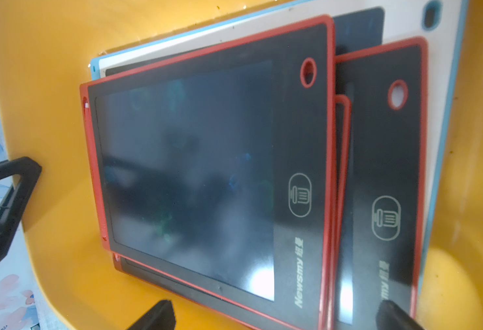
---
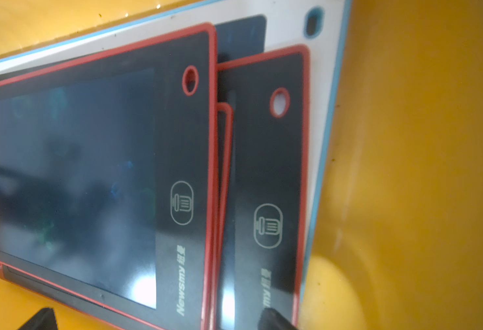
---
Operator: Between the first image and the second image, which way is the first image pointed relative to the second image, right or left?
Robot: left
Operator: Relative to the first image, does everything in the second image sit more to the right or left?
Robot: left
